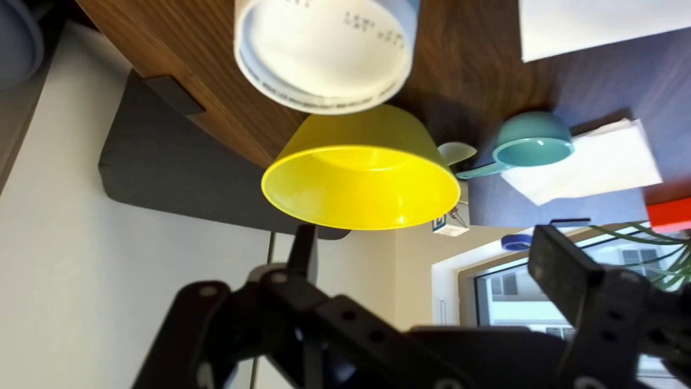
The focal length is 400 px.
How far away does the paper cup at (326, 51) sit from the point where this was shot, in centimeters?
14.3
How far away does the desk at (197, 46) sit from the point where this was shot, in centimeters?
29.0
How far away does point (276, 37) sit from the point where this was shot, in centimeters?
13.7
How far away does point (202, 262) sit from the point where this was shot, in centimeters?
158.8
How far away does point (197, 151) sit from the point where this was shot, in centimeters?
139.2
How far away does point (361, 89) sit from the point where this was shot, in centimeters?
15.8
